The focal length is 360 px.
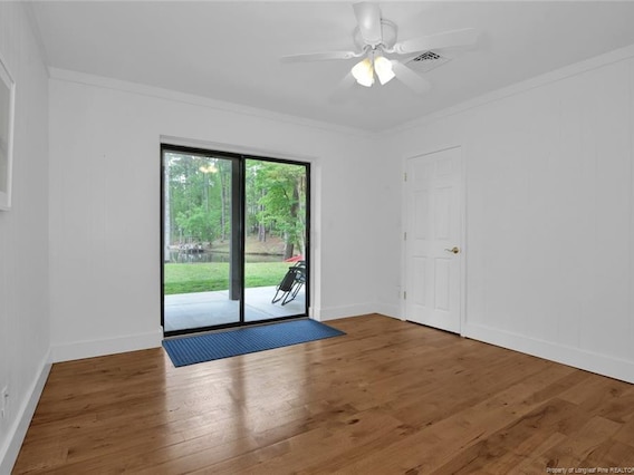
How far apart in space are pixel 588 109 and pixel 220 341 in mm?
3934

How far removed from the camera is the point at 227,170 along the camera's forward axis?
412cm

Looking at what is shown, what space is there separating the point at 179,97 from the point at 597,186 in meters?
3.87

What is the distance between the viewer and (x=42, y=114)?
2.76 meters

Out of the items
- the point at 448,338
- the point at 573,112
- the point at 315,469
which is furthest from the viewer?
the point at 448,338

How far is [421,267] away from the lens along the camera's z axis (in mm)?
4460

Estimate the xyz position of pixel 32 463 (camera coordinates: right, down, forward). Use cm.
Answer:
(-140, 112, 173)

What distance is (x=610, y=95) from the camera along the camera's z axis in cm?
289

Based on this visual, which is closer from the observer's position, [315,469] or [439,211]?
[315,469]

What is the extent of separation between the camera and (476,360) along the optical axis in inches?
127

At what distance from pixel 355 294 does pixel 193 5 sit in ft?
12.2

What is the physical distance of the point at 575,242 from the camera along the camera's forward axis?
309 cm

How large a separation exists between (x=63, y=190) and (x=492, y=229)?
407 cm

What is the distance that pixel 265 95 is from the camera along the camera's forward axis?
3.68 meters

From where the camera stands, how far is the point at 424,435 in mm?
2032

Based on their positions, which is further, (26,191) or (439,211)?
(439,211)

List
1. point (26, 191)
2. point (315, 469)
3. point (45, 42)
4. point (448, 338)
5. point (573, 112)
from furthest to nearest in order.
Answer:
point (448, 338), point (573, 112), point (45, 42), point (26, 191), point (315, 469)

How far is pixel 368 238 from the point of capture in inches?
197

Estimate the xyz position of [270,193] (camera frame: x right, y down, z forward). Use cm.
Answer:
(-58, -55, 445)

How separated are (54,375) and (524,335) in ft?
13.4

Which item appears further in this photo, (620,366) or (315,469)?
(620,366)

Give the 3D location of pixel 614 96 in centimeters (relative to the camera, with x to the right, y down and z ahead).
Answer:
(234, -111, 286)

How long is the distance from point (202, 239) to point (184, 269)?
0.38 metres
